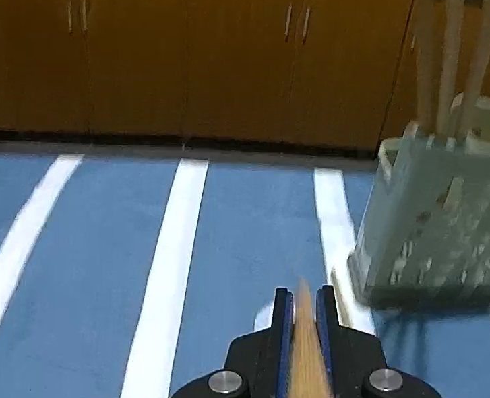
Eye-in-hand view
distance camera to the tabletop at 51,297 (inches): 10.7
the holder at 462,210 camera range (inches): 8.8
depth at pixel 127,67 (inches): 54.9
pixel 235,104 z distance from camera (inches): 58.4
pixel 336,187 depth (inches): 15.6
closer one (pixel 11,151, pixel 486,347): pixel 486,347
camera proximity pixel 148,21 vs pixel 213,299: pixel 213,299
